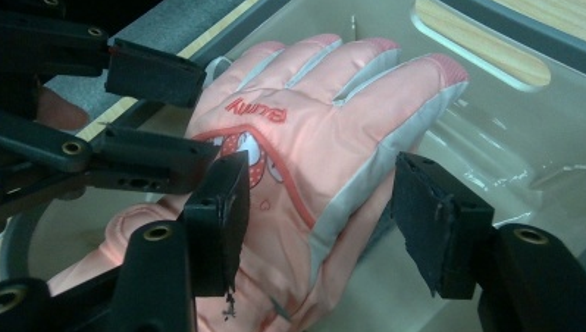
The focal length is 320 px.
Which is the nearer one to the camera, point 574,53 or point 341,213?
point 341,213

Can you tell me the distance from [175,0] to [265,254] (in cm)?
134.8

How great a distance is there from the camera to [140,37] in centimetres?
115.3

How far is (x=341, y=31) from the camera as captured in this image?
229 mm

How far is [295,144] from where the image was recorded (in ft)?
0.38

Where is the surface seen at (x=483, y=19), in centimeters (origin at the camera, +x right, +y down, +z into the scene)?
(9.3, -7.1, 15.4)

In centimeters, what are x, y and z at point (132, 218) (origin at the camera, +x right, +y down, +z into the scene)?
(-5.6, 1.8, 11.0)

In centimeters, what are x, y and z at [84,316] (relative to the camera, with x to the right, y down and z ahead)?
(-4.0, 2.9, 6.0)

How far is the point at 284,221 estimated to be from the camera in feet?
0.35

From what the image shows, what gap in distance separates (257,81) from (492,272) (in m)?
0.11

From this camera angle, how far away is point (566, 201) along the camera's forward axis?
0.564 feet

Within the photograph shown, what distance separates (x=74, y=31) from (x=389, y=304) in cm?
20.7

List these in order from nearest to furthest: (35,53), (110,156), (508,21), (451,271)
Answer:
1. (451,271)
2. (110,156)
3. (35,53)
4. (508,21)

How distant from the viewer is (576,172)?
6.40 inches

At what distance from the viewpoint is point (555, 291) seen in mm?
53

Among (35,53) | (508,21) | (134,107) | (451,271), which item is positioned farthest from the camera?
(134,107)

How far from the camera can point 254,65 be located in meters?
0.15

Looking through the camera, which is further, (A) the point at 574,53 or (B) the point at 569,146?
(B) the point at 569,146

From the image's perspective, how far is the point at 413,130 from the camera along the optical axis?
0.353ft

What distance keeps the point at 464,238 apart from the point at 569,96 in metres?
0.13

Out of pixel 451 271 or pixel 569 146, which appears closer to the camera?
pixel 451 271

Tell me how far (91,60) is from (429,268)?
0.486ft

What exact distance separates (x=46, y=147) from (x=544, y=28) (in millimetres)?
193
